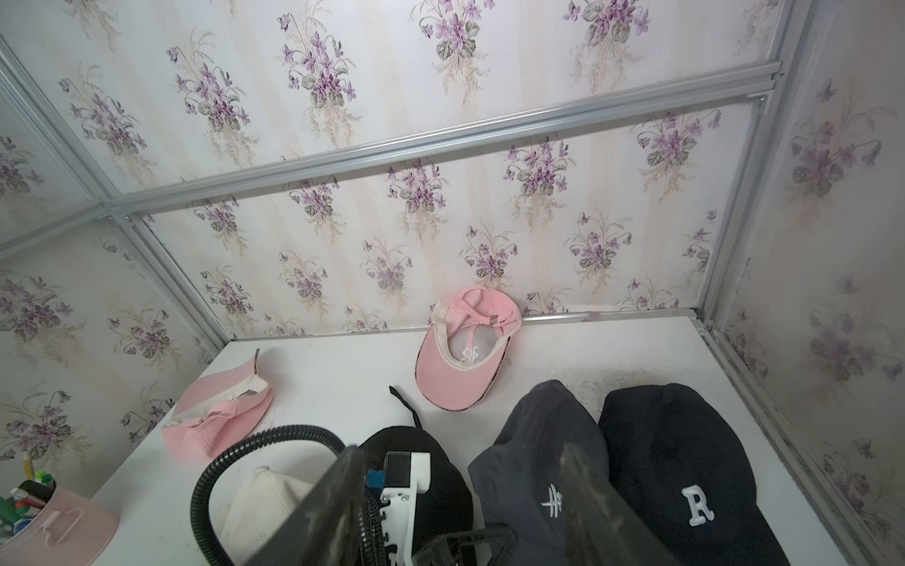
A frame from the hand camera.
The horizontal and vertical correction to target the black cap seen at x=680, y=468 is 25.5 centimeters right and 25.3 centimeters down.
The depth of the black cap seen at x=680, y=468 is 36.2 centimeters.
